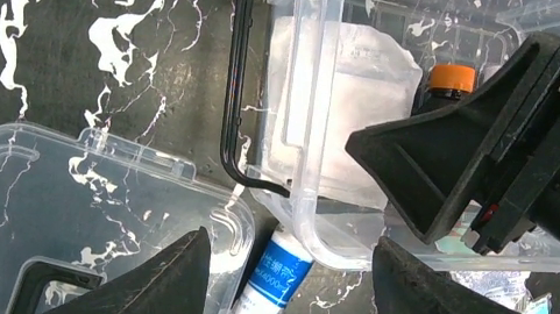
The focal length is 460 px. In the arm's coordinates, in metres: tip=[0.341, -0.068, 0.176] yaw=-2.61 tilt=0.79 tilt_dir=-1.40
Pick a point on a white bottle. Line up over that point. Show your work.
White bottle: pixel (285, 262)
Spot straight below the gripper: (211, 181)
Gap right in the picture ≈ 0.041 m
Gap up in the picture ≈ -0.049 m
Picture right, in the arm's axes = (cos(yaw), sin(yaw)) = (cos(-2.61), sin(-2.61)) = (-0.862, -0.507)
Picture up, in the arm's axes = (-sin(yaw), cos(yaw)) = (0.507, -0.862)
Move = gap right * picture right + gap up * picture up = 0.041 * (-0.862, -0.507) + (-0.049) * (0.507, -0.862) = (-0.060, 0.021) m
Target = tip + move = (0.341, -0.068) + (-0.060, 0.021) = (0.281, -0.047) m
Length of the move = sqrt((-0.060)^2 + 0.021^2) = 0.064 m
Lined up already (within 0.02 m)? 0.064 >= 0.02, so no
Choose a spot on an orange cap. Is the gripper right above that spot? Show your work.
Orange cap: pixel (448, 76)
Spot straight below the gripper: (211, 181)
Gap right in the picture ≈ 0.153 m
Gap up in the picture ≈ 0.070 m
Picture right, in the arm's axes = (cos(yaw), sin(yaw)) = (cos(-2.61), sin(-2.61)) = (-0.862, -0.507)
Picture up, in the arm's axes = (-sin(yaw), cos(yaw)) = (0.507, -0.862)
Move = gap right * picture right + gap up * picture up = 0.153 * (-0.862, -0.507) + 0.070 * (0.507, -0.862) = (-0.096, -0.138) m
Target = tip + move = (0.341, -0.068) + (-0.096, -0.138) = (0.245, -0.206) m
Length of the move = sqrt((-0.096)^2 + (-0.138)^2) = 0.168 m
Lined up (within 0.02 m)? 0.168 >= 0.02, so no
